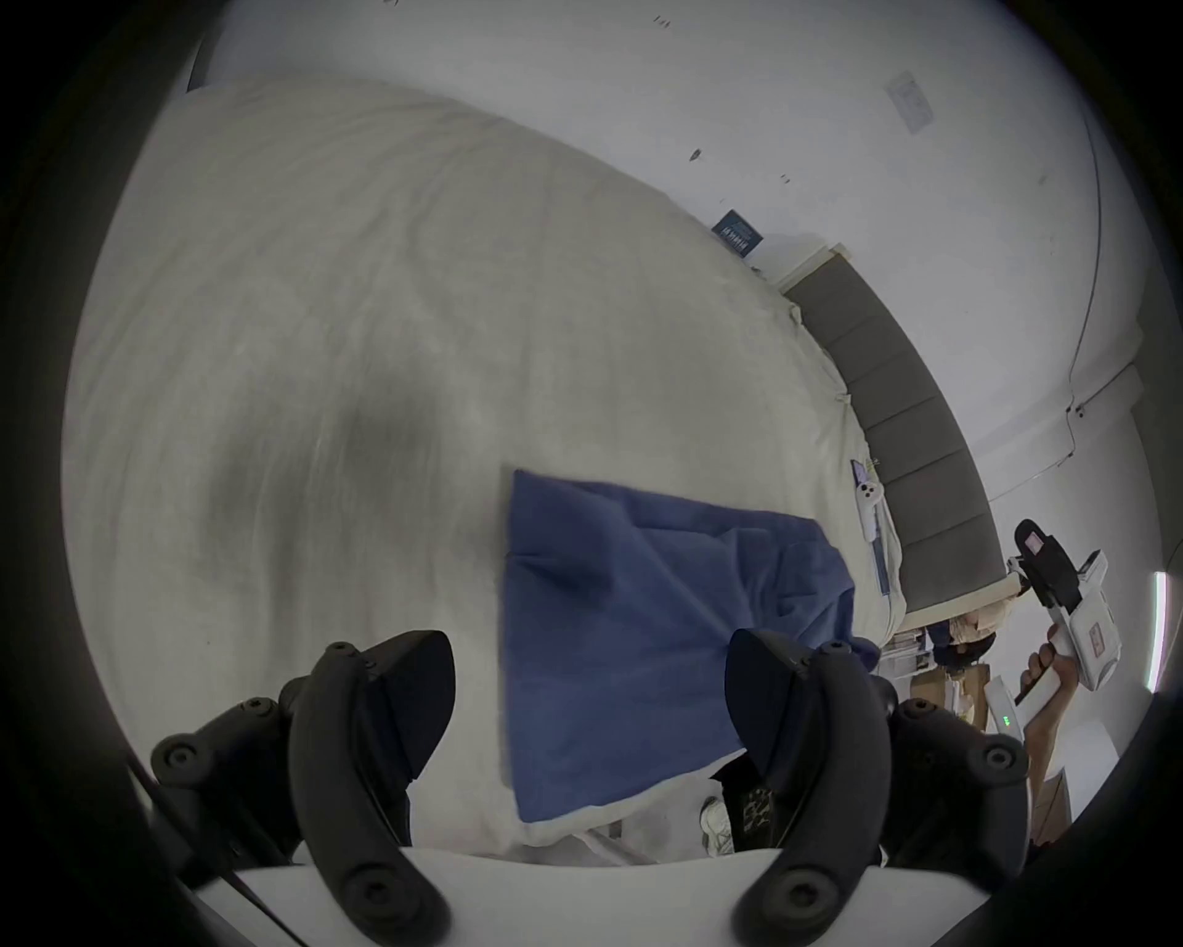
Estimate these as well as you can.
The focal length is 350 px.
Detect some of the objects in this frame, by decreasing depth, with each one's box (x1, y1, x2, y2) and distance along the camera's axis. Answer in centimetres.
1. dark blue box: [712, 209, 763, 258]; 93.7 cm
2. blue folded cloth: [503, 470, 855, 822]; 19.3 cm

